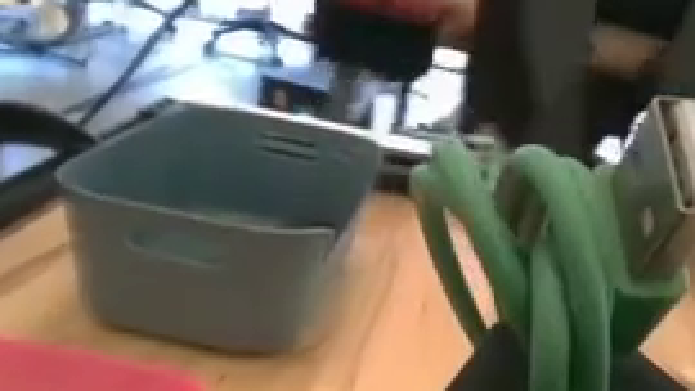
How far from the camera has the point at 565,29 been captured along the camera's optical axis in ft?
0.67

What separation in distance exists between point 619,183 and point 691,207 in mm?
13

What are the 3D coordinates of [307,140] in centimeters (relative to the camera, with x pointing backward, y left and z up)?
(-60.4, 2.6, 3.9)

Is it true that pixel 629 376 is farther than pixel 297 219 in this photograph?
No

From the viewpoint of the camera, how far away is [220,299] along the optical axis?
434 mm

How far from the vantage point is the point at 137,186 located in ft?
1.77

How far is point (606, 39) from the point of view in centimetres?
20.8

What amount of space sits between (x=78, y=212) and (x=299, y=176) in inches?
7.81

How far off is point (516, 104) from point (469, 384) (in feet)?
0.39

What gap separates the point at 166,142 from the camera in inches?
22.28

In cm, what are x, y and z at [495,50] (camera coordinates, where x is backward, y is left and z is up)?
(-20.7, -3.7, 3.6)

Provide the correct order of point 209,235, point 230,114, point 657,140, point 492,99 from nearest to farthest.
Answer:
point 657,140 → point 492,99 → point 209,235 → point 230,114

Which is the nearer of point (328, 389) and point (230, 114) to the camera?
point (328, 389)

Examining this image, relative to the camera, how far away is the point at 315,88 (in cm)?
265.4

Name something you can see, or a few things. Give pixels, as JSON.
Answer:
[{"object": "green cable", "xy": [536, 279]}]

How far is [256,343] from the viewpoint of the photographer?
17.58 inches

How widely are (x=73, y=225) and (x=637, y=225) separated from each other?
39.4 cm

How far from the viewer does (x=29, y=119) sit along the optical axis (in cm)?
65.8
